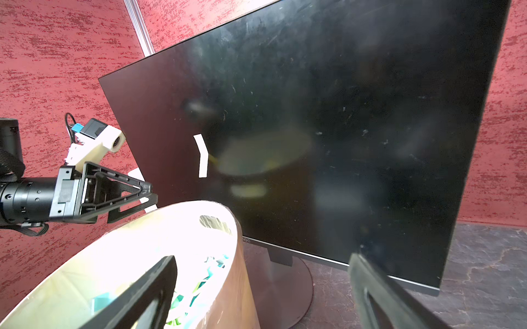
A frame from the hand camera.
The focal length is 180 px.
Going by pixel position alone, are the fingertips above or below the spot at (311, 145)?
below
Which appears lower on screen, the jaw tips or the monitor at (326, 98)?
the jaw tips
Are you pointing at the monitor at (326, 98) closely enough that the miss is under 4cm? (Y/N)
N
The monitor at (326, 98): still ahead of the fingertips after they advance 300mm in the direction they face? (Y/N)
N
